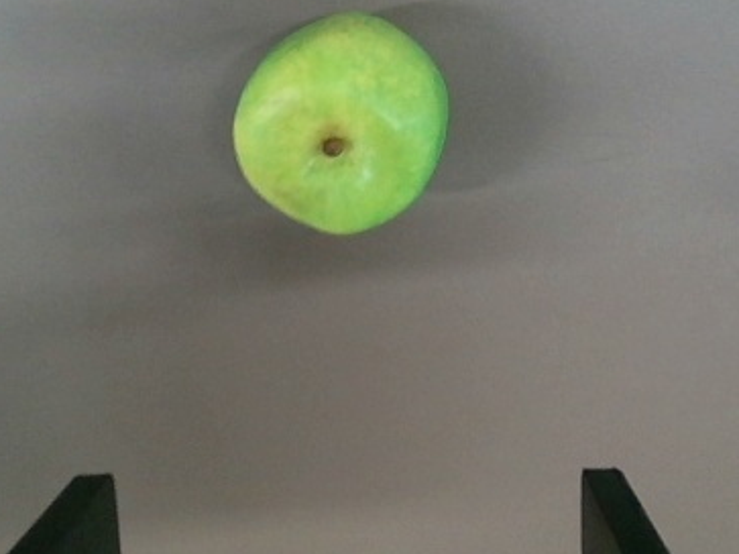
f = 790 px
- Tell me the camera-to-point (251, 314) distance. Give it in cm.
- 38.1 centimeters
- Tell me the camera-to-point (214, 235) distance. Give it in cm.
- 36.5 centimeters
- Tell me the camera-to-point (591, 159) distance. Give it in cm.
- 33.4 centimeters
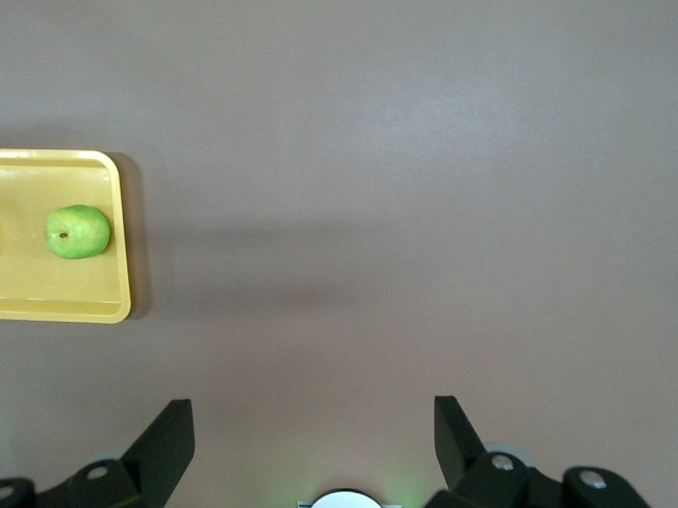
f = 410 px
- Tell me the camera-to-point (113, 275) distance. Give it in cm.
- 64.8 centimeters
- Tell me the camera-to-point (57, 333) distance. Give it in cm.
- 68.2 centimeters
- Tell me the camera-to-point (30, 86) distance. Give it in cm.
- 59.8 centimeters
